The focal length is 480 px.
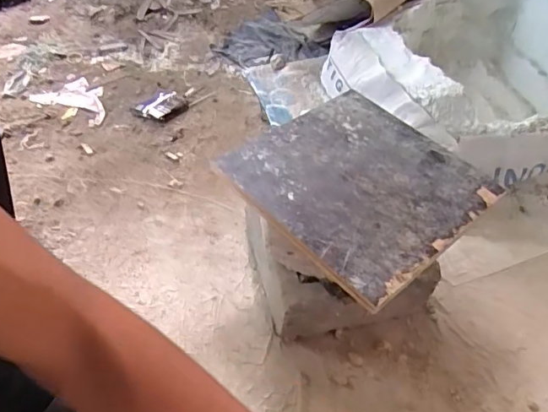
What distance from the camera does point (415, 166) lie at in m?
0.569

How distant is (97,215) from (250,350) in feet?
0.997

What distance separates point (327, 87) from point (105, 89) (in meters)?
0.410

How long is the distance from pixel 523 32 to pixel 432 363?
0.735 meters

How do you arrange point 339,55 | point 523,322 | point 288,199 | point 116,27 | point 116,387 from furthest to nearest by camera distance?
point 116,27, point 339,55, point 523,322, point 288,199, point 116,387

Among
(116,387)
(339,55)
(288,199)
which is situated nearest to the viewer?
(116,387)

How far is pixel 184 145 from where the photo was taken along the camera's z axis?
2.661ft

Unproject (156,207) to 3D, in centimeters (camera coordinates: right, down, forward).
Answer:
(-17.7, 0.2, 72.2)

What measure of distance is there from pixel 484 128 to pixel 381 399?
1.407ft

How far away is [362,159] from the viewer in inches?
22.36

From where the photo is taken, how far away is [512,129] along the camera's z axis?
0.729 m

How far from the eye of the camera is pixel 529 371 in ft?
1.917

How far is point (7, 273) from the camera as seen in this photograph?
0.256 metres

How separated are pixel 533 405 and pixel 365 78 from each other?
52.4 centimetres

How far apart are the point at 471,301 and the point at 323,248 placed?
0.942 ft

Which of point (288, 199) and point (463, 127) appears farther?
point (463, 127)

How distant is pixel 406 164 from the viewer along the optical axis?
0.571 metres

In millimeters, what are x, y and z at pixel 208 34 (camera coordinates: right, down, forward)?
(-138, -365, 1021)

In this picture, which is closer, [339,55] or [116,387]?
[116,387]

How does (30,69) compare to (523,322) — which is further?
(30,69)

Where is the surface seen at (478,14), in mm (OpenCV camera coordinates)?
(412, -386, 971)

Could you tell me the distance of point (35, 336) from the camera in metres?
0.277

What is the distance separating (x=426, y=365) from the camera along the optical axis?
58.8 centimetres
